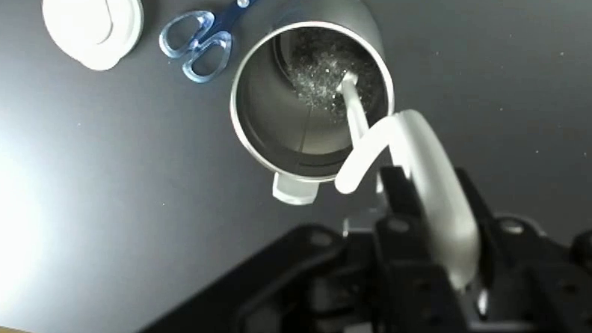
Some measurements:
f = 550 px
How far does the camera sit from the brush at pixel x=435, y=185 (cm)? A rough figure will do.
14 centimetres
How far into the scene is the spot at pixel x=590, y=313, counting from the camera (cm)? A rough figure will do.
9 centimetres
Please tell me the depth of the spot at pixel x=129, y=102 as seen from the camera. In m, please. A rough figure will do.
0.54 metres
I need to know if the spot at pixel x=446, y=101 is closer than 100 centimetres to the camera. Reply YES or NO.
YES
